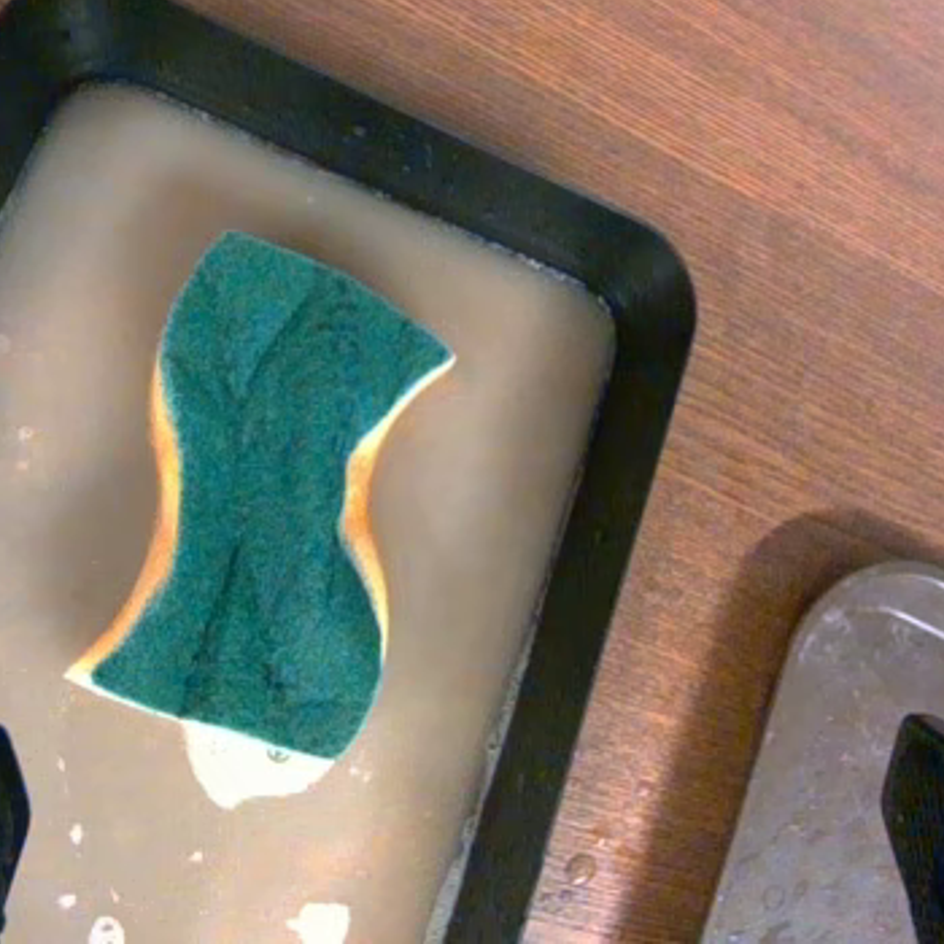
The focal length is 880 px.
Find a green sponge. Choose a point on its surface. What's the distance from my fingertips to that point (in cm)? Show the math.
Where the fingertips would meet: at (451, 772), depth ≈ 9.5 cm
Green sponge: at (273, 500), depth ≈ 21.2 cm
Ahead = object depth − fingertip depth = 21.2 − 9.5 = 11.7 cm
Right of the fingertips ≈ -4.4 cm
Down from the fingertips ≈ -2.4 cm
Straight-line distance = √(ahead² + right² + down²) = √(11.7² + (-4.4)² + (-2.4)²) = 12.7 cm
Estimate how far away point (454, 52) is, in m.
0.281
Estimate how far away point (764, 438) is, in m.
0.291
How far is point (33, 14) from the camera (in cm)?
21.0
